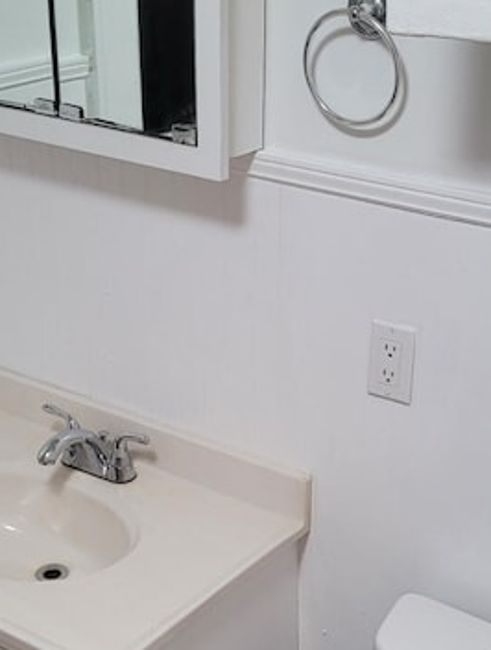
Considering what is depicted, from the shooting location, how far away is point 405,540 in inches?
62.9

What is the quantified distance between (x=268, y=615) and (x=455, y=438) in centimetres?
42

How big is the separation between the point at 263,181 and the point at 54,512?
2.14ft

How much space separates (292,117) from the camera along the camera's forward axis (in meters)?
1.51

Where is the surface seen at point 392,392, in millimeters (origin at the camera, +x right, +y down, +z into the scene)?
(200, 92, 1526)

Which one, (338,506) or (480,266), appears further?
(338,506)

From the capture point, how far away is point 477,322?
1.42m

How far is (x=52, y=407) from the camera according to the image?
1864 mm

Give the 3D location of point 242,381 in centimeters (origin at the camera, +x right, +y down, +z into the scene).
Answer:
(0, 9, 168)

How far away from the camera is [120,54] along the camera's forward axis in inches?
61.8

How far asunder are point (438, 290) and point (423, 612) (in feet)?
1.45

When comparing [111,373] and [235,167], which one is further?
[111,373]

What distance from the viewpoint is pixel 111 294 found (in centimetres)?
178

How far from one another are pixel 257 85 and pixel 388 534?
0.65 meters

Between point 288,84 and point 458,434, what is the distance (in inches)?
20.2

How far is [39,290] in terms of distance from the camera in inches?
74.1

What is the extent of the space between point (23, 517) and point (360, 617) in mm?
571

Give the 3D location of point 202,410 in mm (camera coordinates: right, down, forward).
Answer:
(-67, 134, 1748)

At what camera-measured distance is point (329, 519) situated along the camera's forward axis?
1668mm

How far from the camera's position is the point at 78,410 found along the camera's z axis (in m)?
1.89
